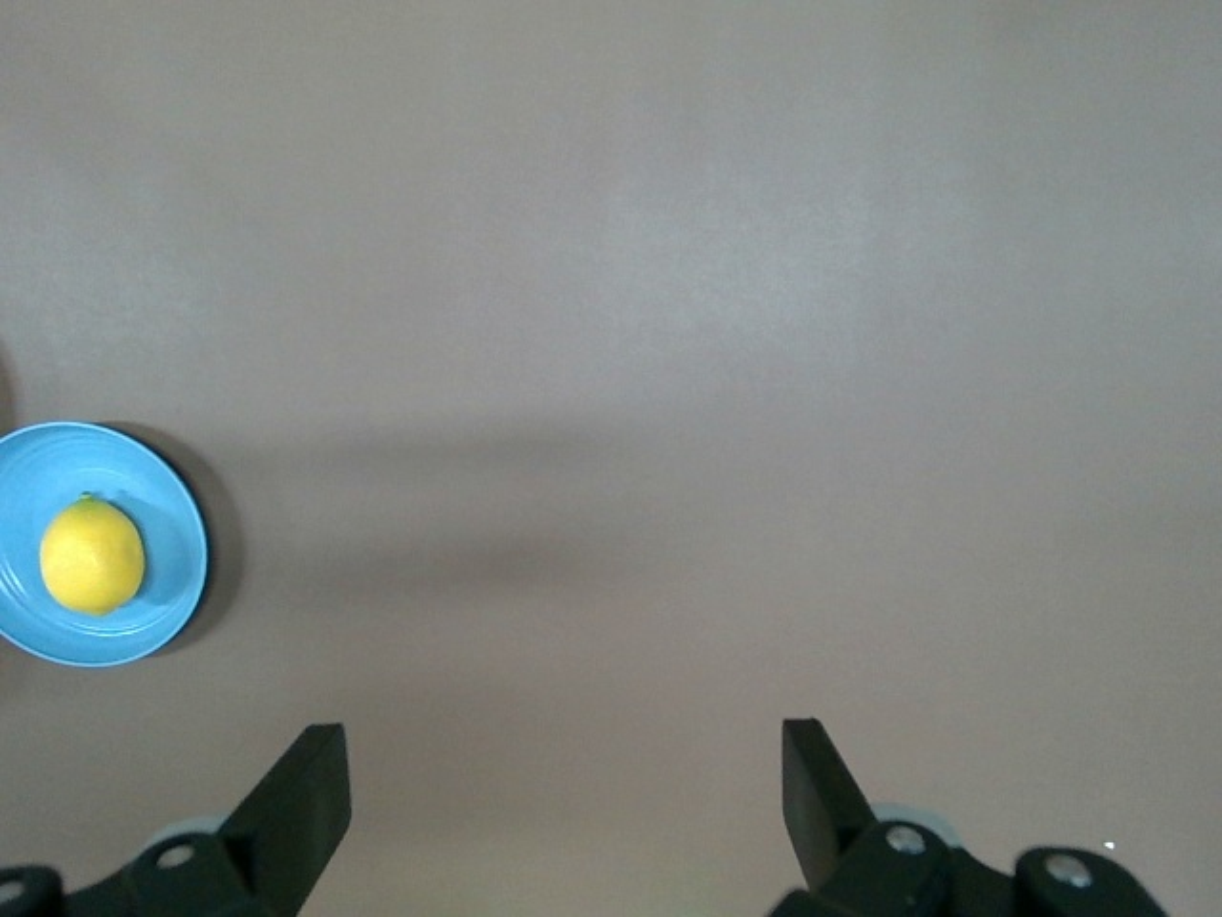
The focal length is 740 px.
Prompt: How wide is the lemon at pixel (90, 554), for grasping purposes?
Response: 7.8 cm

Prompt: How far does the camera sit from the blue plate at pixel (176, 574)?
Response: 58.7 cm

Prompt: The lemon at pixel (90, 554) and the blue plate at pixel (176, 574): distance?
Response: 6.3 cm

